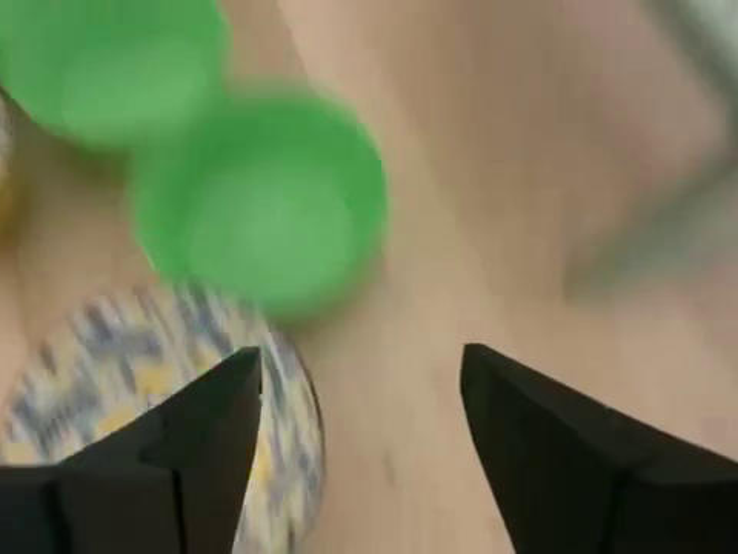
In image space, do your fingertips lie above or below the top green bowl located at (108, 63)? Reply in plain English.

The fingertips appear below the top green bowl located at (108, 63) in the 2D image.

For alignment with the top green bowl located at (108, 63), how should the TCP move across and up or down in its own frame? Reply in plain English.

Move the gripper 0.132 meters left and 0.073 meters up.

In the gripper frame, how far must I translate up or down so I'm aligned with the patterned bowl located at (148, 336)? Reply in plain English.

It's 0.036 meters down.

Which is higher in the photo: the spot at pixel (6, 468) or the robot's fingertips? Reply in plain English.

The robot's fingertips are higher in the photo.

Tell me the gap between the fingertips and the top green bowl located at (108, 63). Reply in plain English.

Estimated at 0.272 meters.

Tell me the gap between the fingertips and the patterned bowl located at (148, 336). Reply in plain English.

Estimated at 0.119 meters.

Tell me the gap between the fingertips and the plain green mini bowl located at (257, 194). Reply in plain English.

Estimated at 0.167 meters.

